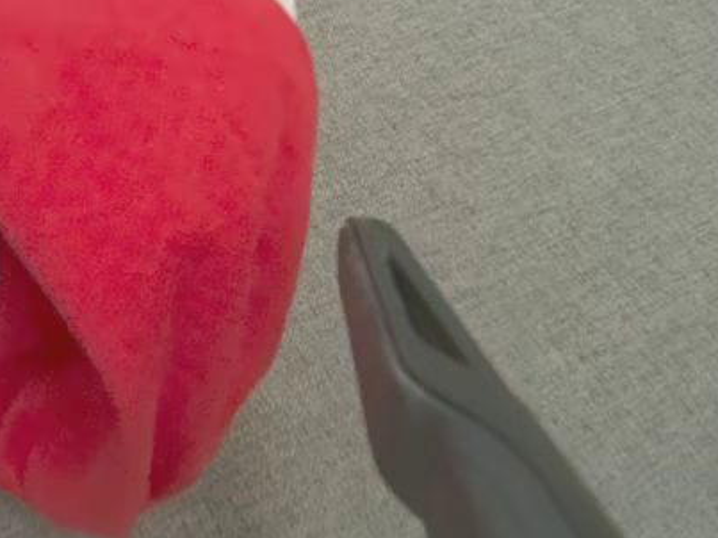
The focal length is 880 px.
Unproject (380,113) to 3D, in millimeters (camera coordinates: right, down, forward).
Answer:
(4, -29, 161)

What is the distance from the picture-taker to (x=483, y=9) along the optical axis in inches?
7.18

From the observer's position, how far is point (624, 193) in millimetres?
160

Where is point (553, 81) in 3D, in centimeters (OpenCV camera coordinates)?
(3.7, -3.7, 17.3)

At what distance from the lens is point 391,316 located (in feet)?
0.297

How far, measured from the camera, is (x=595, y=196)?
0.519 ft

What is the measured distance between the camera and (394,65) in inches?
6.63

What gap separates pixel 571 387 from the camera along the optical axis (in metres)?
0.137

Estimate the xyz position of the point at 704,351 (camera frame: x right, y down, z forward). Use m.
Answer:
(0.052, 0.012, 0.145)

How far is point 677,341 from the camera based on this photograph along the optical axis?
145mm

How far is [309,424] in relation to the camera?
0.415 feet

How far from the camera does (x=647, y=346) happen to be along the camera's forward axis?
143 millimetres
